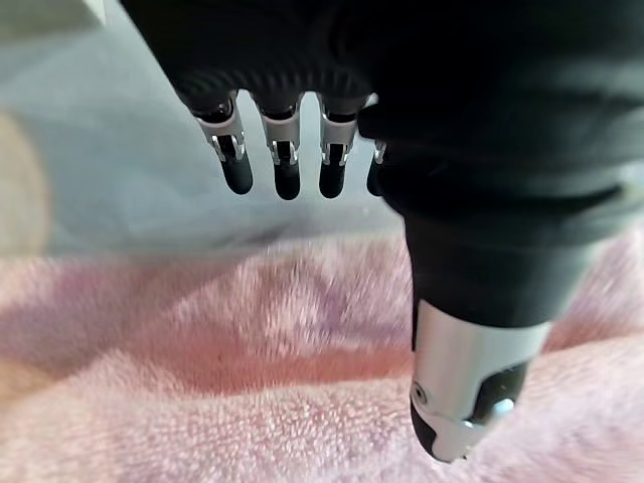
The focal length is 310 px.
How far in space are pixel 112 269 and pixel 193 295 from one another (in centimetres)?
4.5

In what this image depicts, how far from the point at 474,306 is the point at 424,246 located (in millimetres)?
16

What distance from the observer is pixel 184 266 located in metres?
0.17

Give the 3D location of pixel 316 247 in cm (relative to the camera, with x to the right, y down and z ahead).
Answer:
(-0.6, -0.7, 17.9)

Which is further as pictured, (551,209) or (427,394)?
(427,394)

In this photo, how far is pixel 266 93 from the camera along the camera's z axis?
0.09 metres

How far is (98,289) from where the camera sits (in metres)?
0.17

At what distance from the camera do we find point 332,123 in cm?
13.3

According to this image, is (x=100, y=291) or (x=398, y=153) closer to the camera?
(x=398, y=153)

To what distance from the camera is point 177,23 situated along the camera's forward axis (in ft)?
0.22

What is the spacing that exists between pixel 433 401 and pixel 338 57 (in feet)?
0.29

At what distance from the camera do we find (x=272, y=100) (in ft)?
0.33

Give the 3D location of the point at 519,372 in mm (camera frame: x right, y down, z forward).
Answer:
(45, 27, 73)

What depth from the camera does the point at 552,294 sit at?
0.06m

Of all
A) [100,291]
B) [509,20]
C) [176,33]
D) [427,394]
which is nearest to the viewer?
[509,20]

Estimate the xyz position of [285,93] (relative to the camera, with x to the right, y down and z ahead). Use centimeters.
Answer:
(-1.1, -4.6, 8.7)

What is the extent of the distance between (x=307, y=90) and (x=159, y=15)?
35 millimetres

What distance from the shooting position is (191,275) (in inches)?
6.75

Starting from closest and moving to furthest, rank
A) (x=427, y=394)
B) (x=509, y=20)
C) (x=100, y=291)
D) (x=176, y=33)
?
(x=509, y=20)
(x=176, y=33)
(x=427, y=394)
(x=100, y=291)

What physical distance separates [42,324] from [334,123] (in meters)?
0.17

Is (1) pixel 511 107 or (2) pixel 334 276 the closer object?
(1) pixel 511 107

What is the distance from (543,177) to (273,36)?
0.187 ft

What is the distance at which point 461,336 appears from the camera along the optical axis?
0.07 metres
